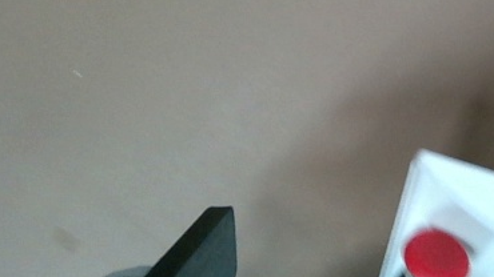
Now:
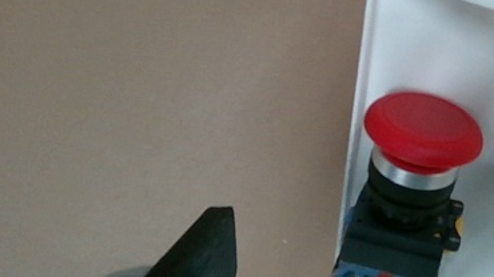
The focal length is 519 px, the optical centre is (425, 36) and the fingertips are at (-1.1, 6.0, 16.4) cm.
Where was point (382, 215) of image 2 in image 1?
out of view
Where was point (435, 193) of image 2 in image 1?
out of view
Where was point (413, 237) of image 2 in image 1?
out of view
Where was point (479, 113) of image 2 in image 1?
[471, 250]
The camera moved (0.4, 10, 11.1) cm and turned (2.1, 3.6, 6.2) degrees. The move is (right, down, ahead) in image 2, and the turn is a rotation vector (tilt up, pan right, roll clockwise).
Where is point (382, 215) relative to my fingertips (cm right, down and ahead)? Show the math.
Match in image 1: out of view, so can't triangulate
Depth by eye ≈ 16.6 cm
Right of the camera = (x − centre x) × depth ÷ focal length = (382 − 425) × 16.6 ÷ 519 = -1.4 cm
Down from the camera = (y − centre y) × depth ÷ focal length = (215 − 36) × 16.6 ÷ 519 = 5.7 cm
Offset = (right, down, depth) − fingertips = (-1.4, 5.7, 16.6) − (-1.1, 6.0, 16.4) = (-0.3, -0.3, 0.2) cm
If I closed now, would that point be between the fingertips? yes
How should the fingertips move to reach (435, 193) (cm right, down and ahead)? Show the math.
Match in image 1: out of view, so can't triangulate
Depth by eye ≈ 16.2 cm
Right of the camera = (x − centre x) × depth ÷ focal length = (435 − 425) × 16.2 ÷ 519 = 0.3 cm
Down from the camera = (y − centre y) × depth ÷ focal length = (193 − 36) × 16.2 ÷ 519 = 4.9 cm
Offset = (right, down, depth) − fingertips = (0.3, 4.9, 16.2) − (-1.1, 6.0, 16.4) = (1.4, -1.1, -0.2) cm
If I closed now, would that point be between the fingertips? maybe
